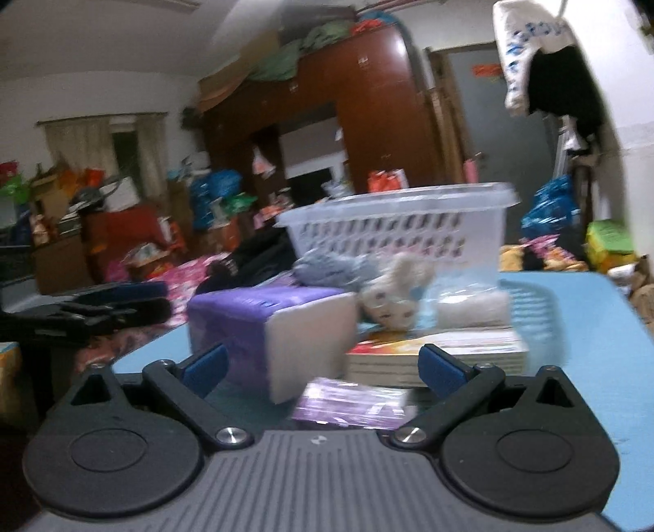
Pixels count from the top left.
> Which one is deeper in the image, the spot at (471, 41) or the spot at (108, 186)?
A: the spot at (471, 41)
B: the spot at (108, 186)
B: the spot at (108, 186)
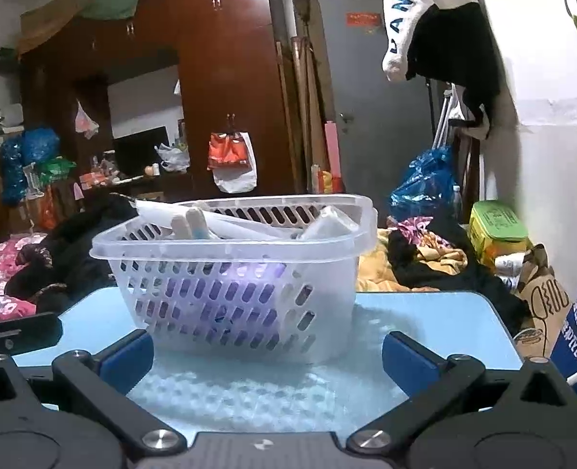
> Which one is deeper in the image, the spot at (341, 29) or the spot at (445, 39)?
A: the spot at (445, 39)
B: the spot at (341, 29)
B: the spot at (341, 29)
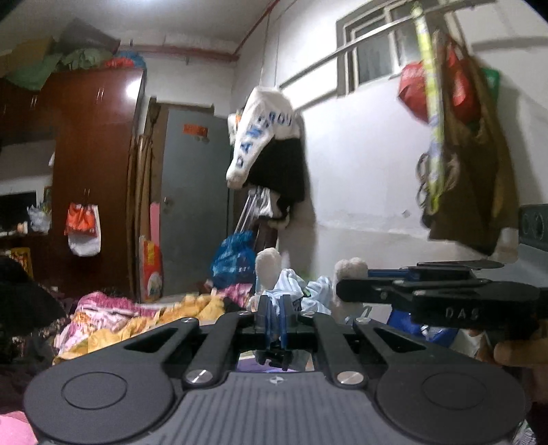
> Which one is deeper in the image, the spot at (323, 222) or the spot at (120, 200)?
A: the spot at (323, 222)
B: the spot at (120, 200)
B: the spot at (120, 200)
